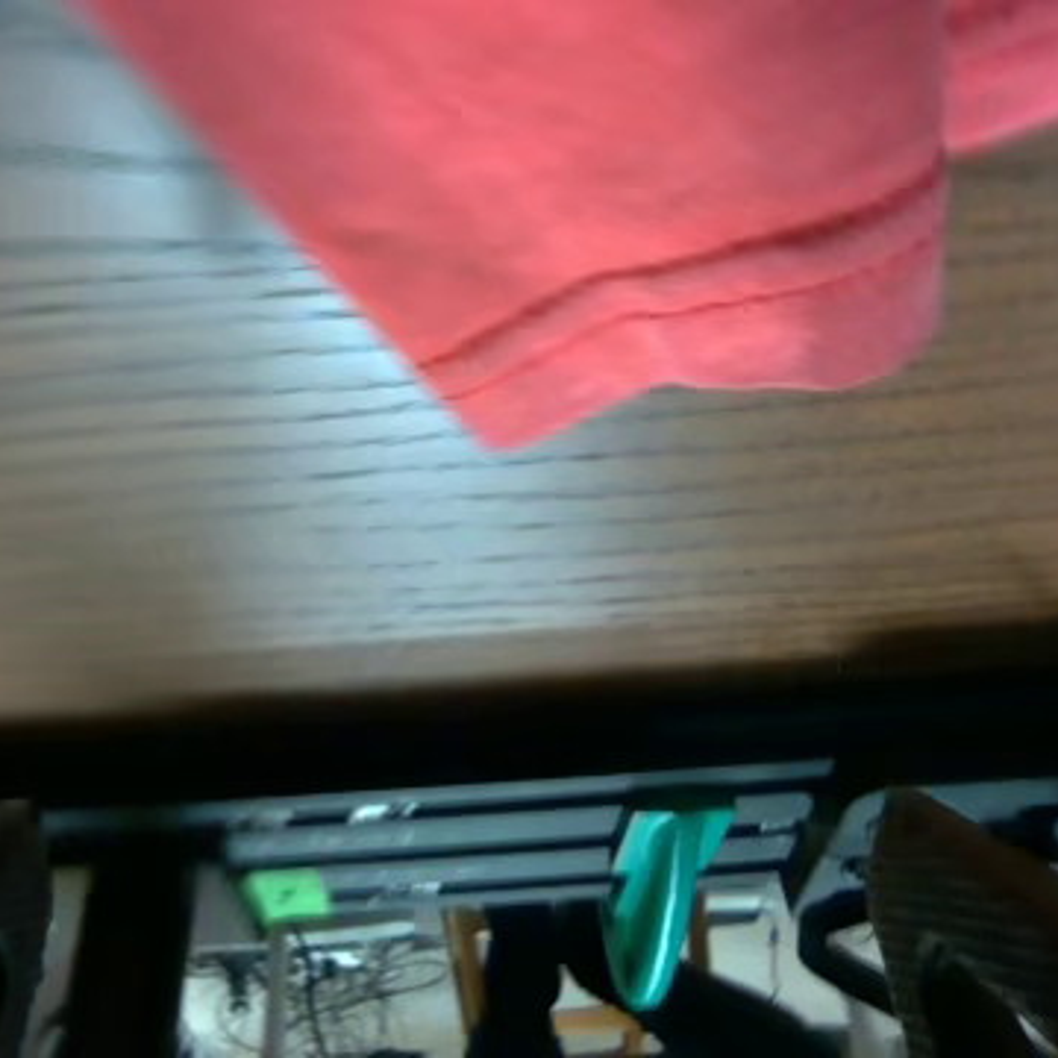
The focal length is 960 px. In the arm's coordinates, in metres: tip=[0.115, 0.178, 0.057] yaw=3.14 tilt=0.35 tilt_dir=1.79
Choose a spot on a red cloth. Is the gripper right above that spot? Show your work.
Red cloth: pixel (609, 189)
Spot straight below the gripper: (417, 416)
Offset right in the picture ≈ 0.025 m
Offset up in the picture ≈ 0.038 m
Picture right, in the arm's axes = (cos(yaw), sin(yaw)) = (cos(3.14), sin(3.14)) = (-1.000, 0.002)
Picture up, in the arm's axes = (-sin(yaw), cos(yaw)) = (-0.002, -1.000)
Move = offset right × picture right + offset up × picture up = 0.025 × (-1.000, 0.002) + 0.038 × (-0.002, -1.000) = (-0.025, -0.038) m
New position = tip + move = (0.115, 0.178) + (-0.025, -0.038) = (0.090, 0.140) m
Distance to move = √((-0.025)² + (-0.038)²) = 0.045 m
Lined up (within 0.02 m)? 0.045 ≥ 0.02, so no
